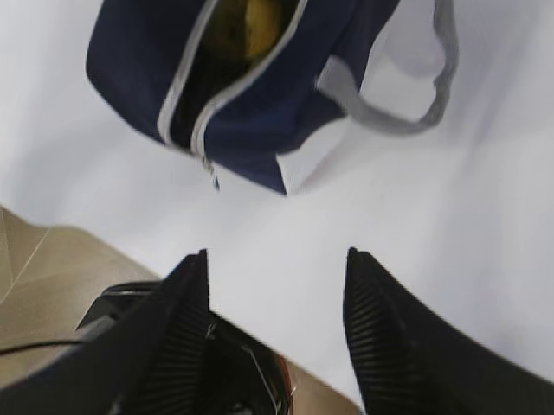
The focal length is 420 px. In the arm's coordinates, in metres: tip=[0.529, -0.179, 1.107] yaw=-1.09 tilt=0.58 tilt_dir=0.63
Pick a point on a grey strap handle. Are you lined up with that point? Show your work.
Grey strap handle: at (335, 82)
Going straight down, the gripper lands at: (299, 260)
Error right in the picture ≈ 0.025 m
Error up in the picture ≈ 0.094 m
Picture right, in the arm's axes = (cos(yaw), sin(yaw)) = (cos(-1.09), sin(-1.09)) = (0.462, -0.887)
Picture up, in the arm's axes = (-sin(yaw), cos(yaw)) = (0.887, 0.462)
Move = error right × picture right + error up × picture up = 0.025 × (0.462, -0.887) + 0.094 × (0.887, 0.462) = (0.095, 0.021) m
Target = tip + move = (0.529, -0.179) + (0.095, 0.021) = (0.624, -0.158) m
Length of the move = √(0.095² + 0.021²) = 0.097 m
Lined up (within 0.02 m)? 0.097 ≥ 0.02, so no
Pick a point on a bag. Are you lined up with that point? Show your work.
Bag: at (272, 79)
Going straight down, the gripper lands at: (299, 260)
Error right in the picture ≈ -0.007 m
Error up in the picture ≈ 0.099 m
Picture right, in the arm's axes = (cos(yaw), sin(yaw)) = (cos(-1.09), sin(-1.09)) = (0.462, -0.887)
Picture up, in the arm's axes = (-sin(yaw), cos(yaw)) = (0.887, 0.462)
Move = error right × picture right + error up × picture up = -0.007 × (0.462, -0.887) + 0.099 × (0.887, 0.462) = (0.085, 0.052) m
Target = tip + move = (0.529, -0.179) + (0.085, 0.052) = (0.614, -0.127) m
Length of the move = √(0.085² + 0.052²) = 0.100 m
Lined up (within 0.02 m)? 0.100 ≥ 0.02, so no
